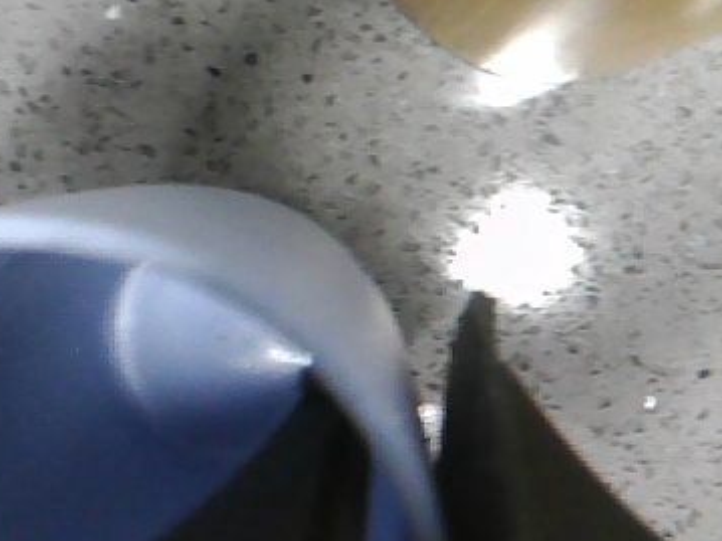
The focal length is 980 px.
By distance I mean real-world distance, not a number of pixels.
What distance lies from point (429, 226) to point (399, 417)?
0.10 metres

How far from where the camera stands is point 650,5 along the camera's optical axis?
0.350ft

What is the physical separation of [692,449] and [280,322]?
135 millimetres

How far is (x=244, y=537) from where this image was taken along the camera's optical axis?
0.08 metres

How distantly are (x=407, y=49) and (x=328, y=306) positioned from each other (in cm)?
8.9

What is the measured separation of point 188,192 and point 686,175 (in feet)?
0.33

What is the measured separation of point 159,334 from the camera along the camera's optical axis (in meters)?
0.20

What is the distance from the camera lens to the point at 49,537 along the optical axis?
15.6 centimetres

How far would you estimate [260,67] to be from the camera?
191 millimetres

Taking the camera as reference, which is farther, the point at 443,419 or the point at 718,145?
the point at 718,145

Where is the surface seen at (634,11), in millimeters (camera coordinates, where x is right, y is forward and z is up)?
(32, 111, 30)

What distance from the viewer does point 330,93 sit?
0.628ft

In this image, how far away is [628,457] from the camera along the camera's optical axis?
0.653 feet

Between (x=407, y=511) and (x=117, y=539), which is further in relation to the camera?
(x=117, y=539)

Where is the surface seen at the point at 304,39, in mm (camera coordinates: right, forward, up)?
(-11, 190, 45)

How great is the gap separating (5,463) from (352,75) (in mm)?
92

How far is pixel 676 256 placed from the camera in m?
0.20

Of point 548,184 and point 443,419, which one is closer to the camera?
point 443,419

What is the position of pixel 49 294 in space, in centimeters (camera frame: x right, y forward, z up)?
(-5.2, 17.0, -0.4)

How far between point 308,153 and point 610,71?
60 mm

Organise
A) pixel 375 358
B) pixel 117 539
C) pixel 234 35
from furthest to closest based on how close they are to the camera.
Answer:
1. pixel 234 35
2. pixel 117 539
3. pixel 375 358

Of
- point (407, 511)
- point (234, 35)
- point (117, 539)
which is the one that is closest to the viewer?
point (407, 511)

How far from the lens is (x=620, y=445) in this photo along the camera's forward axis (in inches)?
7.83
